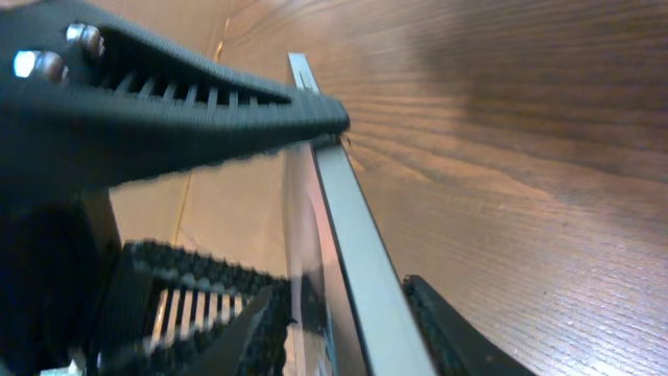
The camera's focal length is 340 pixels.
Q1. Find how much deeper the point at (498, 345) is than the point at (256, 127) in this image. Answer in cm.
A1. 13.2 cm

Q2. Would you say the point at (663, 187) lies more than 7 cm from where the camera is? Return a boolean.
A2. True

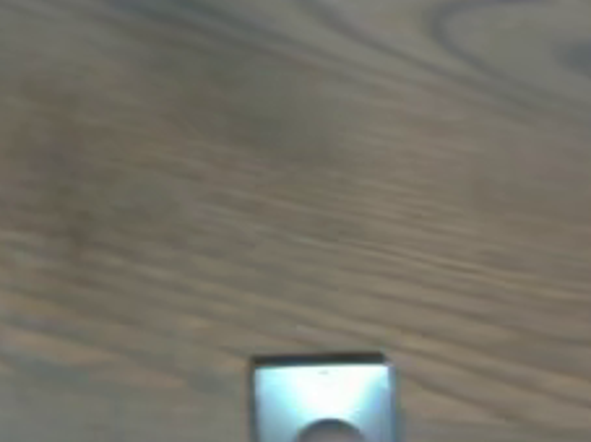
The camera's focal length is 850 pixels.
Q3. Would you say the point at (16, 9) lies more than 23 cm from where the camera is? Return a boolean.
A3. True

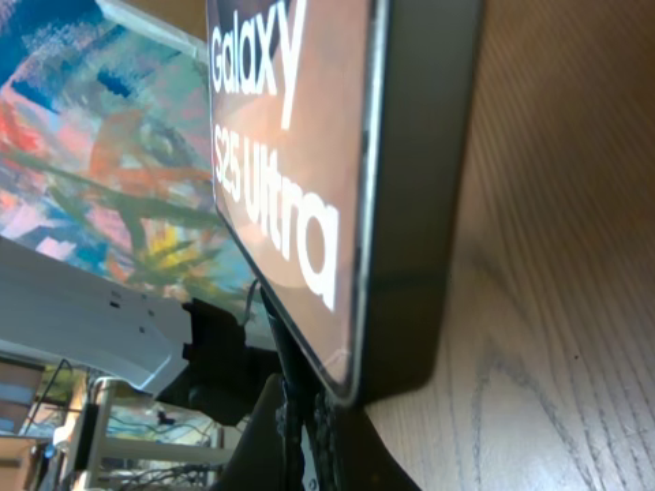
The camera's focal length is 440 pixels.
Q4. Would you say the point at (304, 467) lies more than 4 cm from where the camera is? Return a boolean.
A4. True

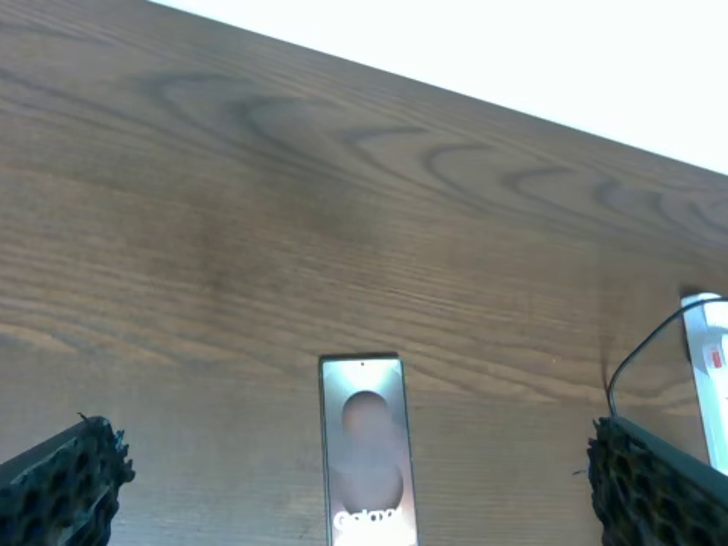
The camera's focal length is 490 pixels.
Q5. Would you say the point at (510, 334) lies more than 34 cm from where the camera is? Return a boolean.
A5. True

